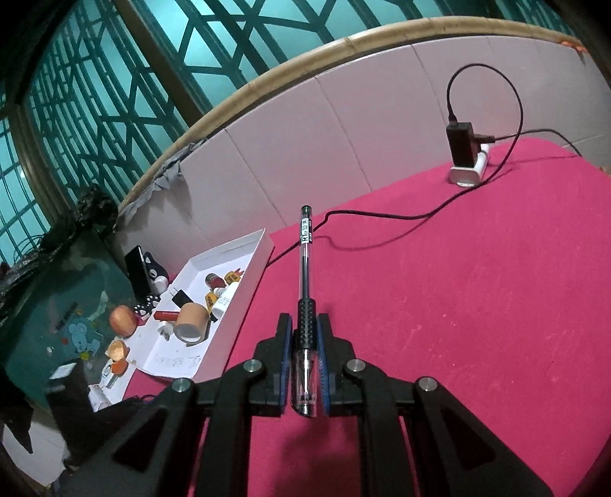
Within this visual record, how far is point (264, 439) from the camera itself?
176 millimetres

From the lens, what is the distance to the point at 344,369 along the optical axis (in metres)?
0.07

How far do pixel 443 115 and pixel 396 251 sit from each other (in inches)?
11.74

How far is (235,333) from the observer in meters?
0.31

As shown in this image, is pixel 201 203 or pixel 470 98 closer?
pixel 470 98

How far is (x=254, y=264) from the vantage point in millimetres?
379

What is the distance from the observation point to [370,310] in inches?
9.46

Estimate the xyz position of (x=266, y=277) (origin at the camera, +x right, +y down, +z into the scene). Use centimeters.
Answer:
(-6.2, 3.3, 39.4)

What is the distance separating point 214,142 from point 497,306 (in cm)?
51.4

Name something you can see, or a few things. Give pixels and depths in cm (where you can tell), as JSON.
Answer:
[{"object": "charger", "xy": [464, 152], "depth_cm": 27.0}, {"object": "white tray", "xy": [244, 302], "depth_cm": 33.9}, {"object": "red table", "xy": [477, 306], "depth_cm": 17.1}, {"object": "clear pen", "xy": [305, 282]}]

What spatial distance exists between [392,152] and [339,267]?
0.25 m

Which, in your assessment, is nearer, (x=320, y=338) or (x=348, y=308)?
(x=320, y=338)

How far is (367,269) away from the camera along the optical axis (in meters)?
0.29

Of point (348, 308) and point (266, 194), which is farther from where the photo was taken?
point (266, 194)

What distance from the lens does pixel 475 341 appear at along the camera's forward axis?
0.495 ft

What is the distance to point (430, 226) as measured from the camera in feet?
0.93

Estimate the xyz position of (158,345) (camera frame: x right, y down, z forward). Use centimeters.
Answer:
(-29.4, 17.7, 38.8)

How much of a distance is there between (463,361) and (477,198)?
243mm
